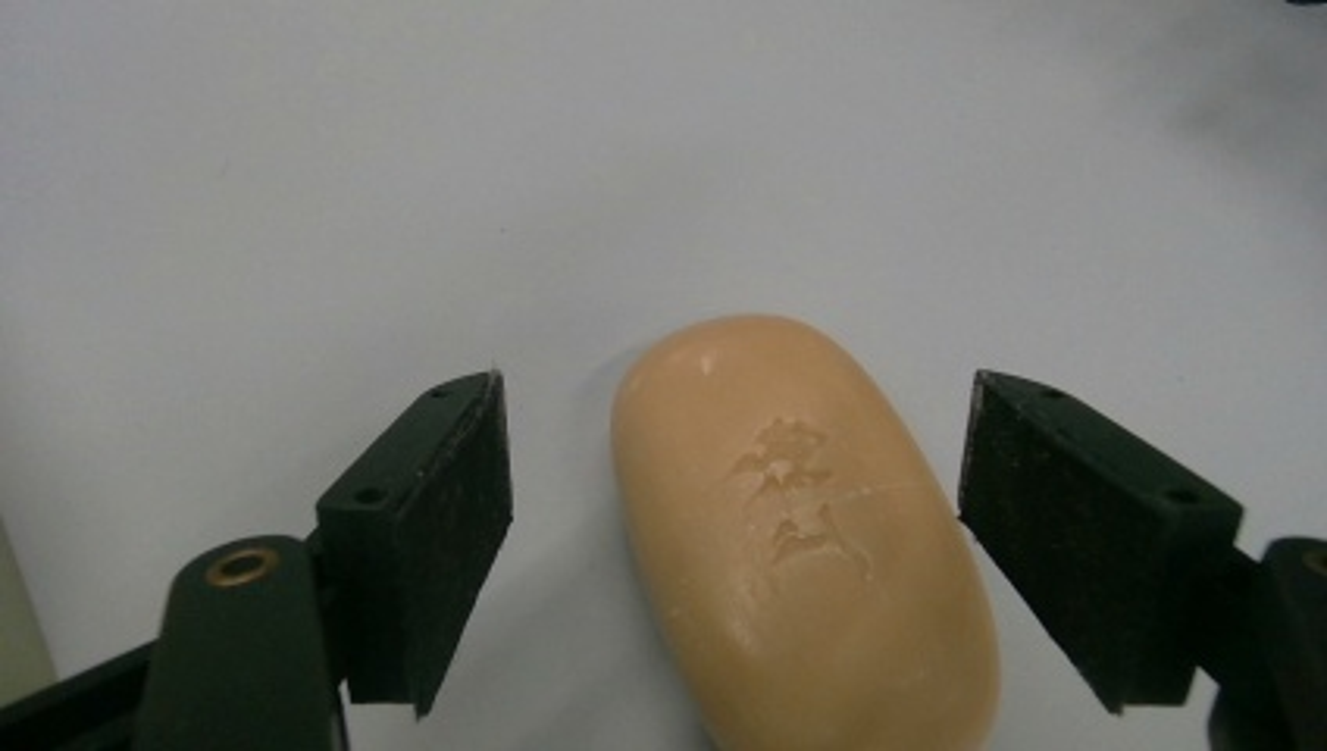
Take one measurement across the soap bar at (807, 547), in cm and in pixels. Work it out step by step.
Physical span ≈ 5.5 cm
Opposite edges: (654, 606), (944, 496)
Span in the image = √((944 - 654)² + (606 - 496)²) = 310 px
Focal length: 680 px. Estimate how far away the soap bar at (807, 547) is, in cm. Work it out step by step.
Distance from the camera = focal length · physical span / span in the image = 680 · 5.5 / 310 = 12.1 cm
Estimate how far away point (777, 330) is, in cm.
14.0
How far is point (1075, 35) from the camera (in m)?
0.227
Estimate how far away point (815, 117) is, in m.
0.203
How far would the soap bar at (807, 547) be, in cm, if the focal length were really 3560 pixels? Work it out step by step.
Distance from the camera = focal length · physical span / span in the image = 3560 · 5.5 / 310 = 63.2 cm
